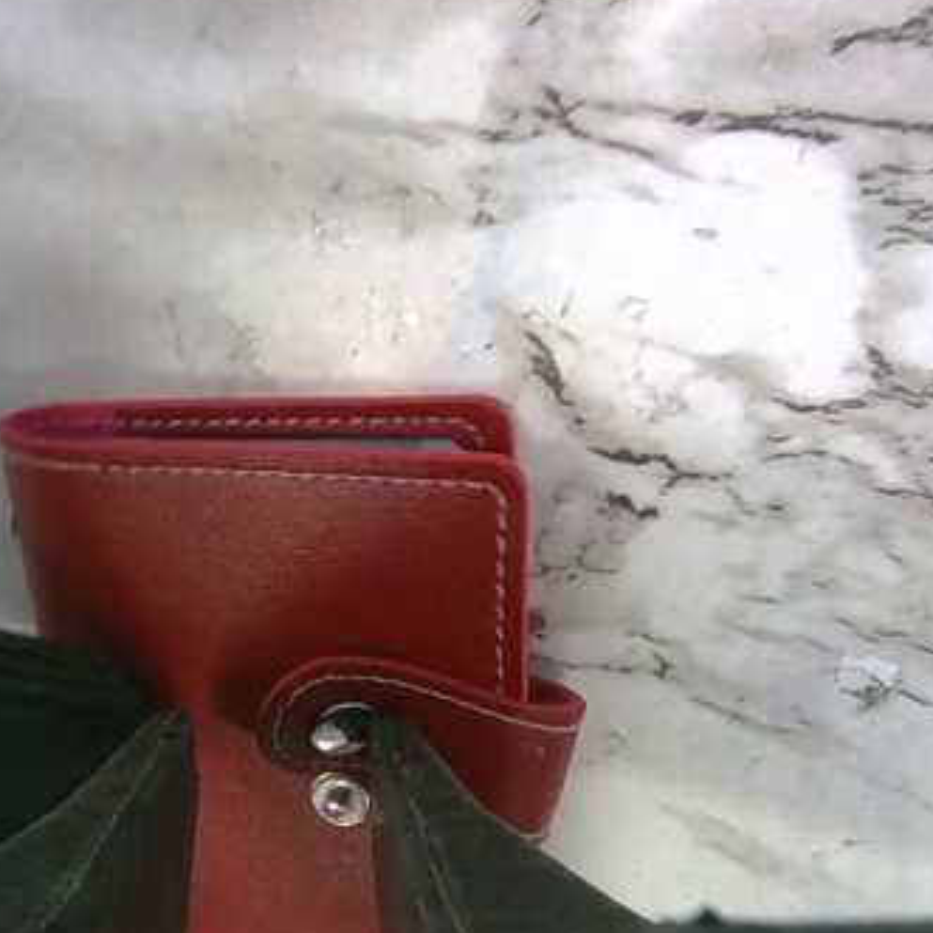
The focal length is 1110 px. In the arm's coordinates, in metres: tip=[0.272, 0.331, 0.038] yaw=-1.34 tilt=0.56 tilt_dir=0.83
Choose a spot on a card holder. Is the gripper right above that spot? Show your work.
Card holder: at (300, 562)
Where the gripper would land: (289, 731)
Gap right in the picture ≈ 0.002 m
Gap up in the picture ≈ 0.024 m
Picture right, in the arm's axes = (cos(yaw), sin(yaw)) = (cos(-1.34), sin(-1.34)) = (0.229, -0.973)
Picture up, in the arm's axes = (-sin(yaw), cos(yaw)) = (0.973, 0.229)
Move = gap right * picture right + gap up * picture up = 0.002 * (0.229, -0.973) + 0.024 * (0.973, 0.229) = (0.024, 0.004) m
Target = tip + move = (0.272, 0.331) + (0.024, 0.004) = (0.296, 0.335) m
Distance to move = sqrt(0.024^2 + 0.004^2) = 0.024 m
Lined up (within 0.02 m)? 0.024 >= 0.02, so no
